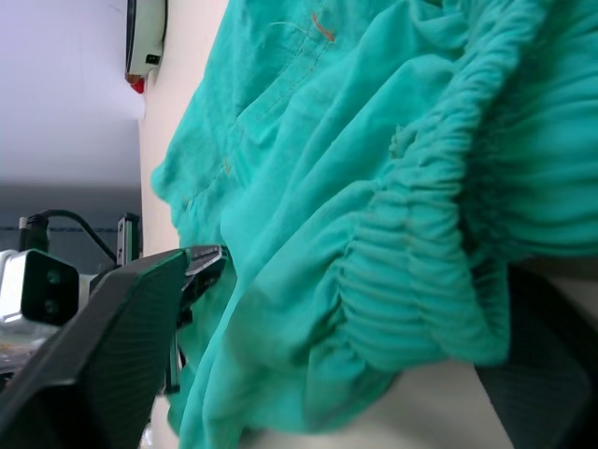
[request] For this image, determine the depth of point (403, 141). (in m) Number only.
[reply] 0.068
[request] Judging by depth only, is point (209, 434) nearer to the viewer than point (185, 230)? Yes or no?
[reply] Yes.
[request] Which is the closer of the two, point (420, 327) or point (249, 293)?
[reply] point (420, 327)
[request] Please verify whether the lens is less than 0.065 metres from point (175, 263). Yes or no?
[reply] No.
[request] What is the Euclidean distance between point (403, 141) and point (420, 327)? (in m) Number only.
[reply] 0.034
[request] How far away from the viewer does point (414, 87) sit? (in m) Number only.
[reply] 0.077
